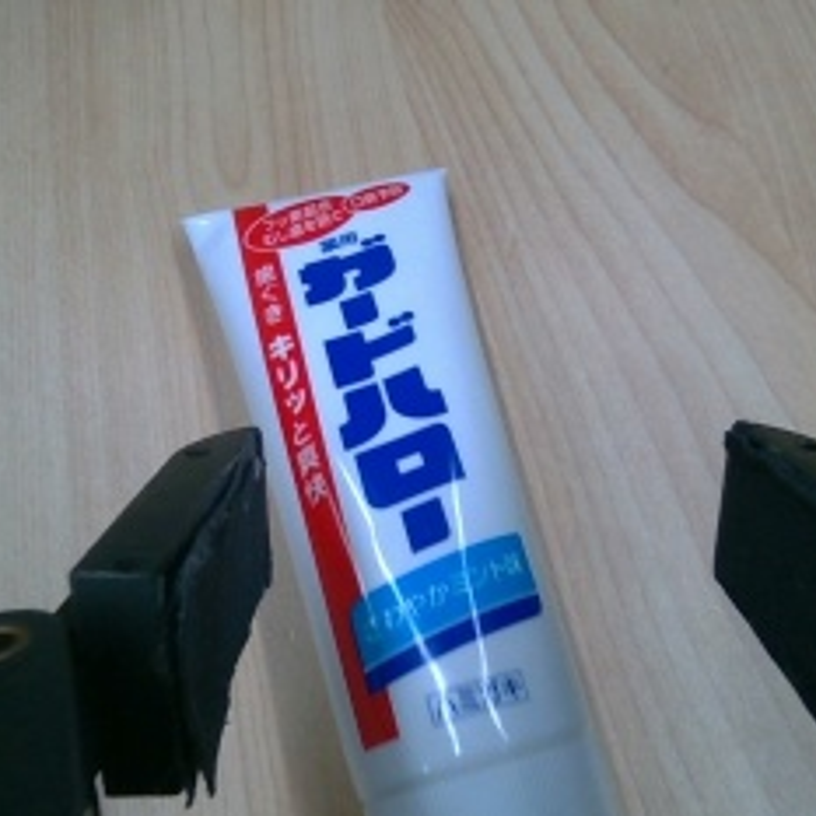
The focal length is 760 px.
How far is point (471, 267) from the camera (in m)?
0.182
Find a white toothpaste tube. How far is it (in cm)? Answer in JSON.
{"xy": [334, 274], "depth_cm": 15.5}
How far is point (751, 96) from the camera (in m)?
0.210
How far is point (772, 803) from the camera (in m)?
0.143
